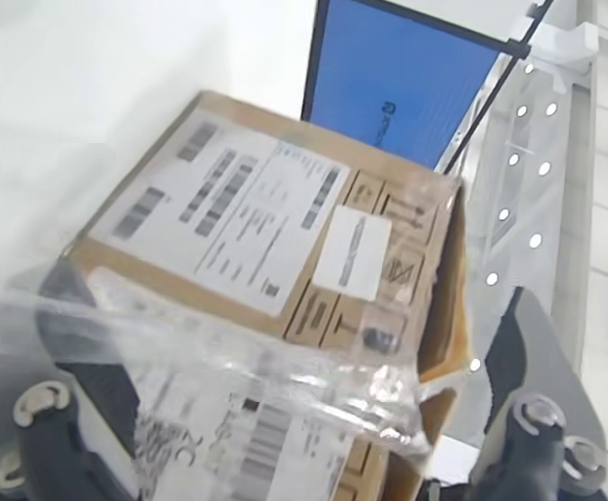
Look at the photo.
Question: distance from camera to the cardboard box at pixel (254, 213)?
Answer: I'd estimate 21.5 centimetres.

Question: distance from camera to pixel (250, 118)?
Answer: I'd estimate 25.4 centimetres.

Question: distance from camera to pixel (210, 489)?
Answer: I'd estimate 14.8 centimetres.

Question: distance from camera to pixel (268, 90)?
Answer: I'd estimate 38.7 centimetres.

